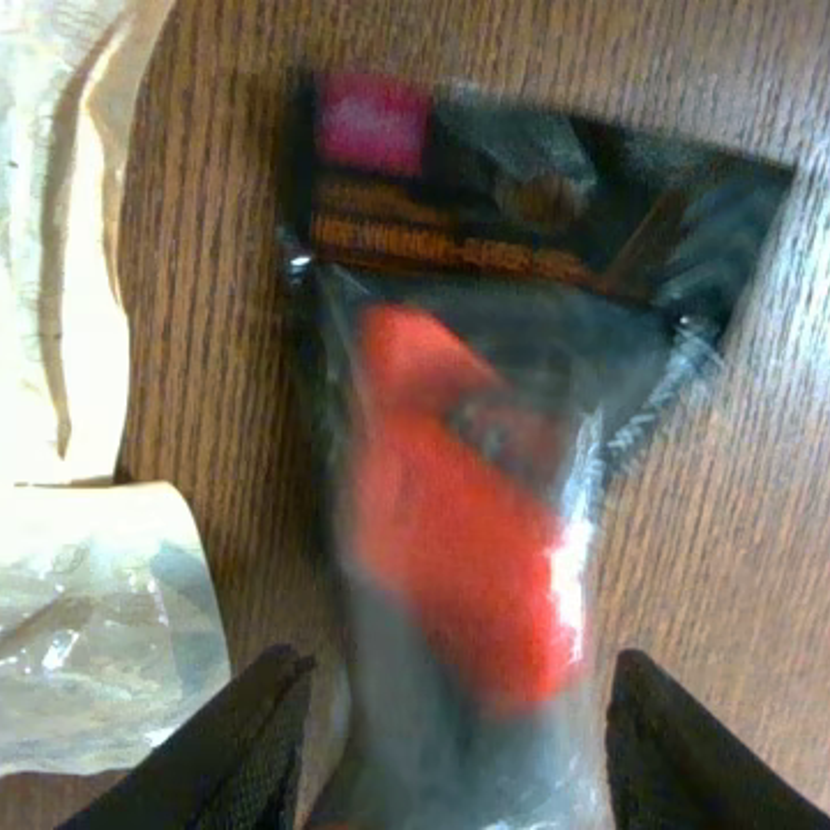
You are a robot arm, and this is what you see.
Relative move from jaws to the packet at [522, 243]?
right: 12 millimetres / up: 45 millimetres / forward: 56 millimetres
